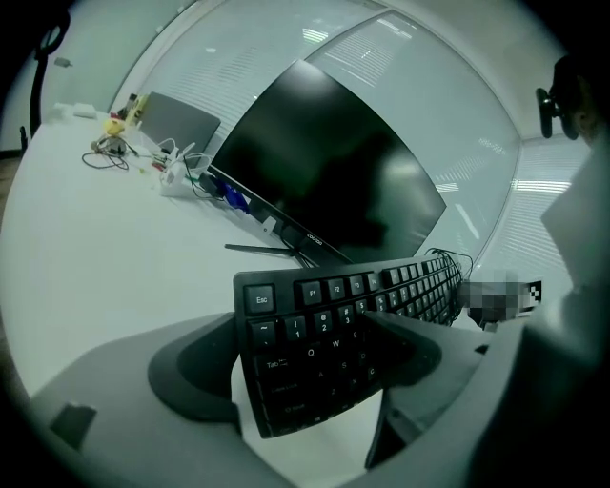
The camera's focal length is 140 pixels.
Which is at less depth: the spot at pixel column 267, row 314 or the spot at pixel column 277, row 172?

the spot at pixel column 267, row 314

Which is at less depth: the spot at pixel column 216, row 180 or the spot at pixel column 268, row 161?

the spot at pixel column 268, row 161

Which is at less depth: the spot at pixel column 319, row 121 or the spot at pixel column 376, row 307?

the spot at pixel column 376, row 307

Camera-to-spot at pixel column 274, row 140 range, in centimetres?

27.1cm

